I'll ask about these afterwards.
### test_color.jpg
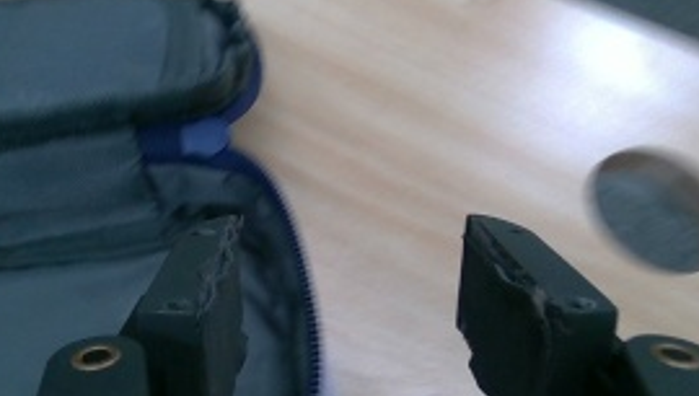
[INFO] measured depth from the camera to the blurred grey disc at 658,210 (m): 0.213
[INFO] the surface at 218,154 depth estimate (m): 0.154
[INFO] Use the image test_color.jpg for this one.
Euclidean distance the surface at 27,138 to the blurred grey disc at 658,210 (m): 0.209
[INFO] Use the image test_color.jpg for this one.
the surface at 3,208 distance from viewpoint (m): 0.153
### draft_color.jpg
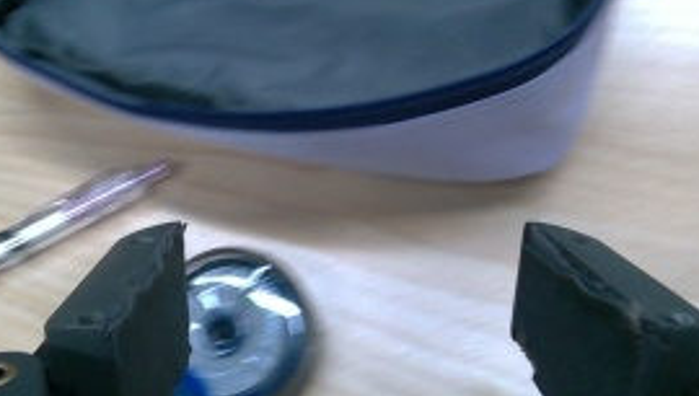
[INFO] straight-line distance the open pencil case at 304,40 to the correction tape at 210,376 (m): 0.120
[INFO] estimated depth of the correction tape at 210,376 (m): 0.149
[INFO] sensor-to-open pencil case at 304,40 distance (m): 0.203
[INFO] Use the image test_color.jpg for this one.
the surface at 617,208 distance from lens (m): 0.210
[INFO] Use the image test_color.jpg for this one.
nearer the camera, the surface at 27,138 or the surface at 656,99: surface at 27,138
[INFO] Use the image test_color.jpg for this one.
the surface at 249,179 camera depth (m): 0.157
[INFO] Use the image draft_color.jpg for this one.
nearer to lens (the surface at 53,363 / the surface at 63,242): surface at 53,363
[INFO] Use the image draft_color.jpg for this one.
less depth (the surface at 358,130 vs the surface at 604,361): surface at 604,361
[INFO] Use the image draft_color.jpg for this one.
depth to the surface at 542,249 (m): 0.094
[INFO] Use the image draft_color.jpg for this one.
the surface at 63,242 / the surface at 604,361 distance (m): 0.170
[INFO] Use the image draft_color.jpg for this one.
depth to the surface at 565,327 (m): 0.087
